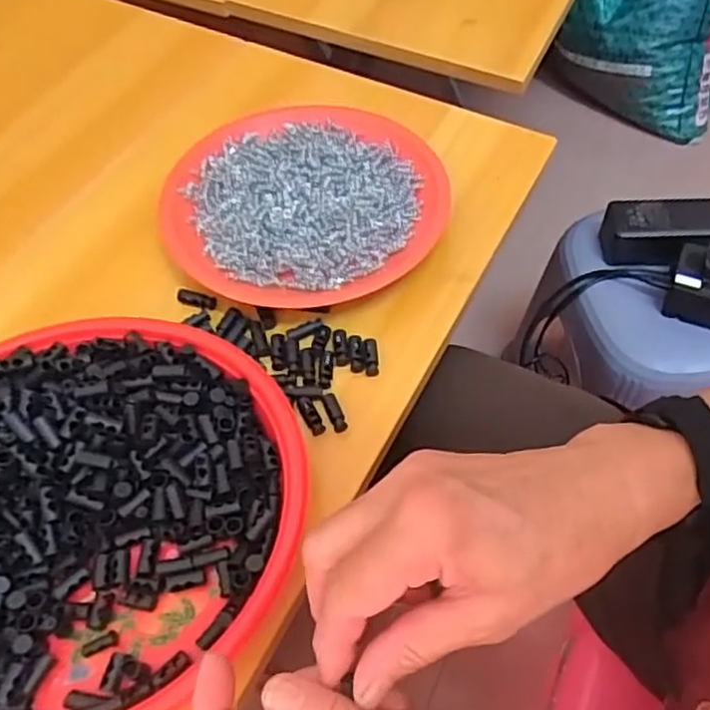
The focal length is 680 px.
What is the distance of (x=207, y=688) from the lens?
263mm

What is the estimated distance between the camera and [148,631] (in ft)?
1.16

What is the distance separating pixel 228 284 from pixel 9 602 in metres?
0.21

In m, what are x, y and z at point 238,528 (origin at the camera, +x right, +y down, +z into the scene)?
(-0.057, 0.093, 0.364)

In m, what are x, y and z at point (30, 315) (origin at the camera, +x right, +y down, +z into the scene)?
(-0.208, -0.023, 0.493)

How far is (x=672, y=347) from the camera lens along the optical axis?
670 mm

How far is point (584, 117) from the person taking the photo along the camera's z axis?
1.32 m

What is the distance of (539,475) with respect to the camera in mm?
244

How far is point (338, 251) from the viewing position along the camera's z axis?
18.92 inches

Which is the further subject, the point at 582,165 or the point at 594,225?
the point at 582,165

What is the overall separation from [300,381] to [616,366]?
1.280 ft

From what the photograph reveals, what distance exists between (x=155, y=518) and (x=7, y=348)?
0.15 metres

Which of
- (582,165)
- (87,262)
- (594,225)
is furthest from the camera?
(582,165)

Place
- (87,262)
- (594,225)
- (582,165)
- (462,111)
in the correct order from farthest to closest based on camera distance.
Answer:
(582,165), (594,225), (462,111), (87,262)

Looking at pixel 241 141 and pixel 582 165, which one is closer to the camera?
pixel 241 141

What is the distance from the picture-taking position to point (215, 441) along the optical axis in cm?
39.3

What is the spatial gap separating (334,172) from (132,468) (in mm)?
259

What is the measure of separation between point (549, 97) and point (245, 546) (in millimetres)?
1189

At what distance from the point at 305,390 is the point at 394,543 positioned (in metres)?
0.21

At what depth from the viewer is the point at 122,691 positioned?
13.10 inches

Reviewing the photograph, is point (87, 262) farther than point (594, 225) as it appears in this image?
No

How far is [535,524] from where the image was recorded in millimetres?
226

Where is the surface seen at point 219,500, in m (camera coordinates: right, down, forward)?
(-0.069, 0.080, 0.375)
